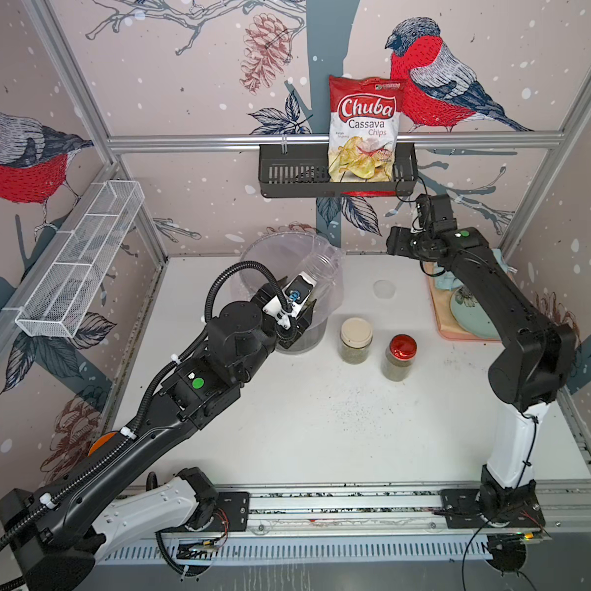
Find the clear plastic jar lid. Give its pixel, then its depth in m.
(383, 289), 1.154 m
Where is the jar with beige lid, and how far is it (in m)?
(355, 332), 0.910 m
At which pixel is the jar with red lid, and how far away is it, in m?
(401, 348), 0.855 m
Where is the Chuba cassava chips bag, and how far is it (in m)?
(364, 111), 0.858 m
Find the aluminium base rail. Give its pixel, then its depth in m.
(274, 508), 0.762 m
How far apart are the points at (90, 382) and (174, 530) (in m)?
0.413
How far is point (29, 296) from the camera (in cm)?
66.5
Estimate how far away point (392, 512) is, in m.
0.759
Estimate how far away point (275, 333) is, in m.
0.564
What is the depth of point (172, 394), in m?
0.480
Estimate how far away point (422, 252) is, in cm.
76.0
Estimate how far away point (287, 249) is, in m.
0.961
